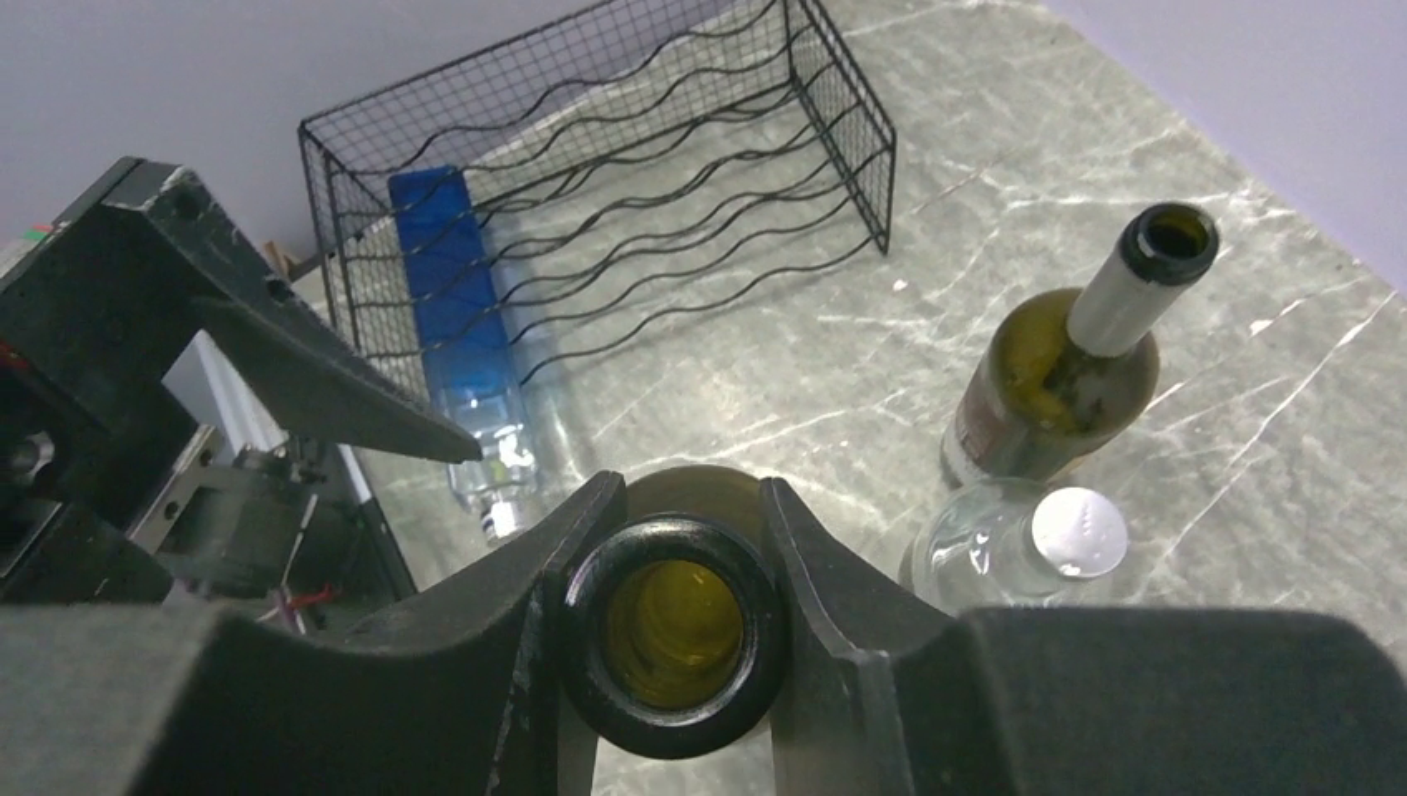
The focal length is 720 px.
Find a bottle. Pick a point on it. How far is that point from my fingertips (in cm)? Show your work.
Where the fingertips would meet: at (688, 485), depth ~ 14.9 cm
Bottle: at (1062, 382), depth ~ 31.5 cm
Ahead = object depth - fingertip depth = 31.5 - 14.9 = 16.6 cm
Right of the fingertips ~ 15.8 cm
Down from the fingertips ~ -2.4 cm
Straight-line distance = sqrt(ahead**2 + right**2 + down**2) = sqrt(16.6**2 + 15.8**2 + (-2.4)**2) = 23.0 cm
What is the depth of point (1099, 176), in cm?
57.0
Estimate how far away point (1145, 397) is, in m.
0.32
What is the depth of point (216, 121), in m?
0.55
